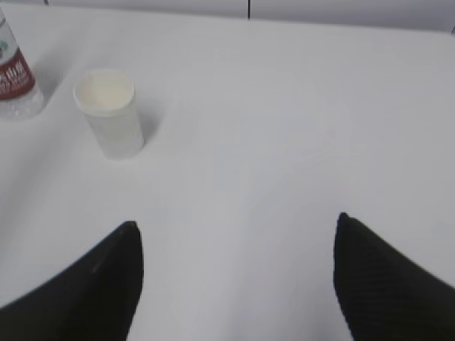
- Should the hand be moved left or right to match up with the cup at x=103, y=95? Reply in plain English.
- My answer: left.
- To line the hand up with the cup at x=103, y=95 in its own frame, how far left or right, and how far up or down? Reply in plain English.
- It's 15.6 centimeters to the left and 3.4 centimeters down in the gripper's frame.
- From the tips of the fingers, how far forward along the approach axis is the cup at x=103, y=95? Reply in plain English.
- Looks like 34.7 centimeters.
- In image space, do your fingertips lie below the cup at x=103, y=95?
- Yes.
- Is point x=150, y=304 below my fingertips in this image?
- Yes.
